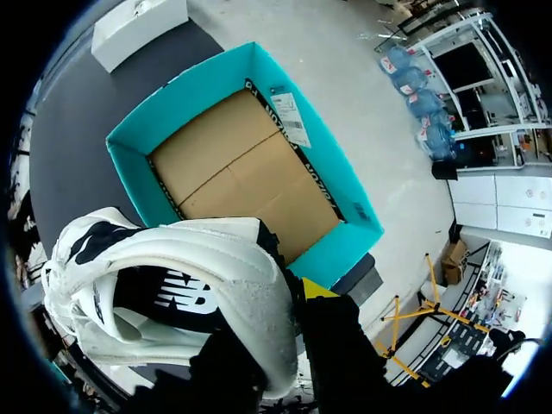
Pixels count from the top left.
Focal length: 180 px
what depth is point (x=153, y=139) at
In millimetres, please. The camera sees point (x=153, y=139) at a depth of 263 mm.
At what distance from the camera does point (x=184, y=94) appear? In millimetres, please. In this image, the depth of point (x=184, y=94) is roughly 217 mm.
Report the depth value at point (x=342, y=279). In millimetres, please. In camera coordinates, point (x=342, y=279) has a depth of 453 mm.
Guess how far point (x=200, y=213) is from the lens. In millimetres, please. The photo places point (x=200, y=213) at a depth of 342 mm.
What's the range from the camera to point (x=381, y=185)? In millimetres, please. In this image, the depth of point (x=381, y=185) is roughly 1409 mm.
How far is point (x=224, y=125) from me, looking through this camera? In millimetres, please. The estimated depth of point (x=224, y=125) from the camera is 336 mm.
the depth at point (x=357, y=288)? In millimetres, please. The estimated depth of point (x=357, y=288) from the camera is 474 mm.
